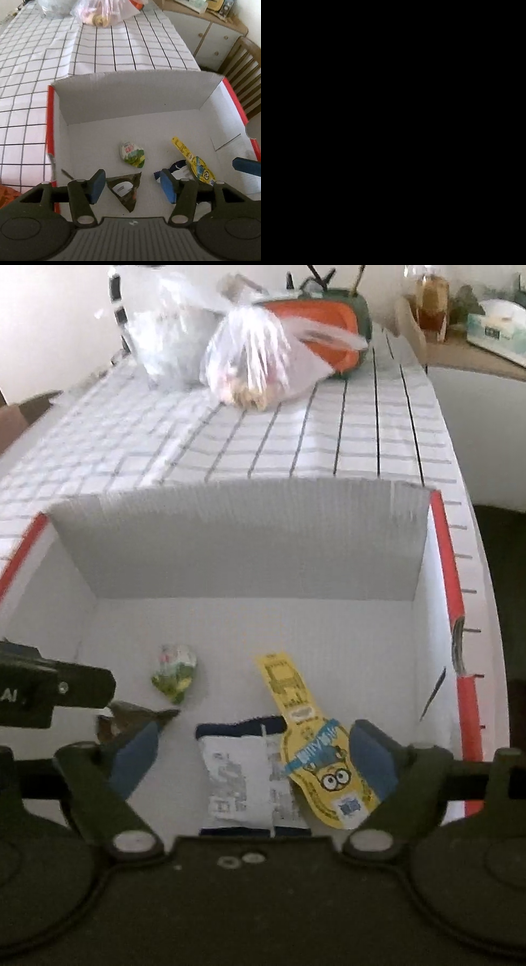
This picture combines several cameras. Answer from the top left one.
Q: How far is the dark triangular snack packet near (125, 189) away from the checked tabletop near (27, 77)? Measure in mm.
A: 329 millimeters
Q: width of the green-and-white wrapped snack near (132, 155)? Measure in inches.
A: 1.7 inches
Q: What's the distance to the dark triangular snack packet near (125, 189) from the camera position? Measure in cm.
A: 19.7 centimeters
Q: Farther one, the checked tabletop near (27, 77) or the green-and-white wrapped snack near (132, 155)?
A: the checked tabletop
